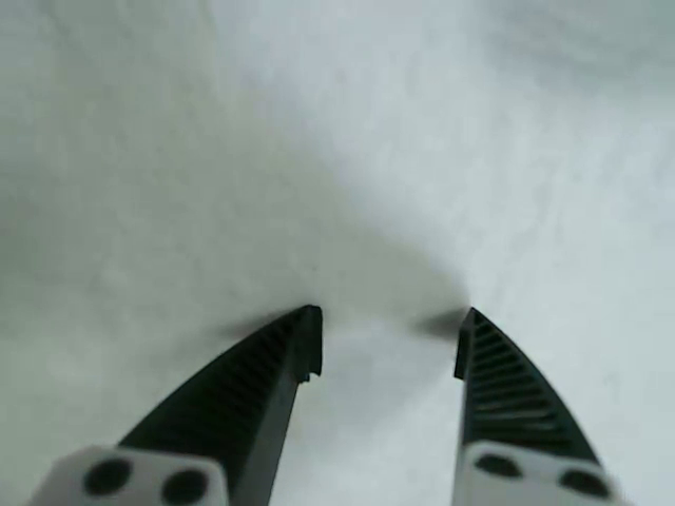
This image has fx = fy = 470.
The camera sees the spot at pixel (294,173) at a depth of 11.0 cm.
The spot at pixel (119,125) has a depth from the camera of 10.5 cm.
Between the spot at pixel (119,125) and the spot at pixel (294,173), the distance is 3.9 cm.
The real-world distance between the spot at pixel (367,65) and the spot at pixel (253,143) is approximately 3.1 cm.
